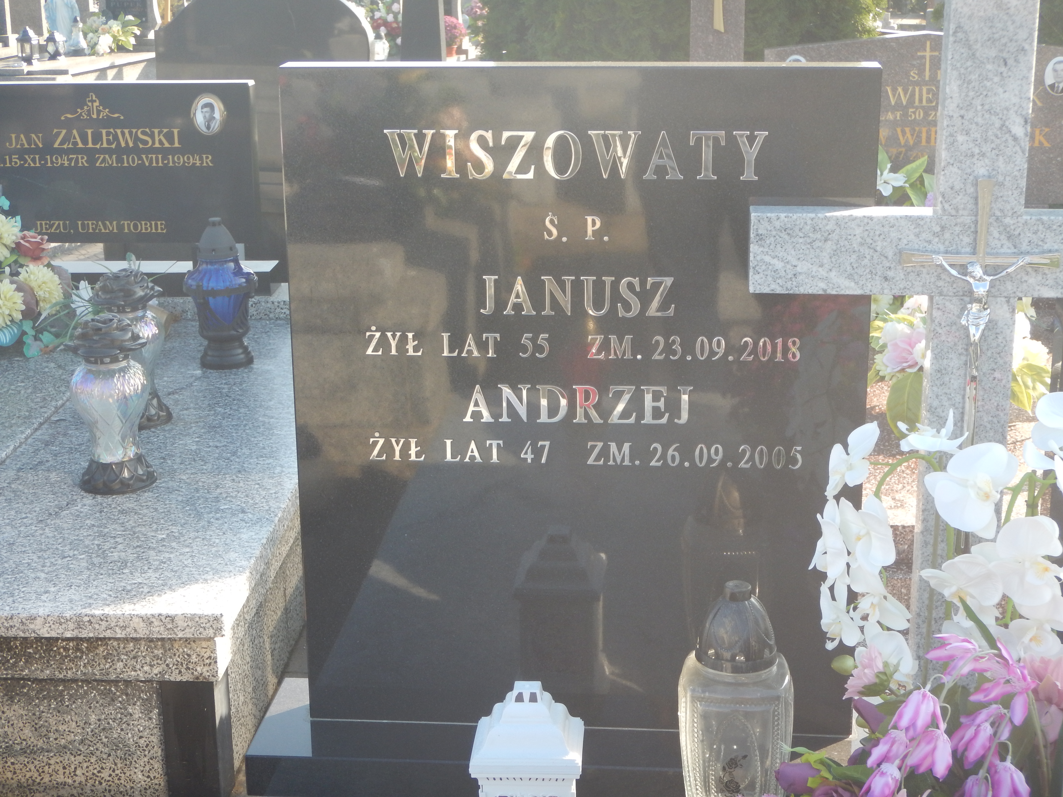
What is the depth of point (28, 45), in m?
11.451
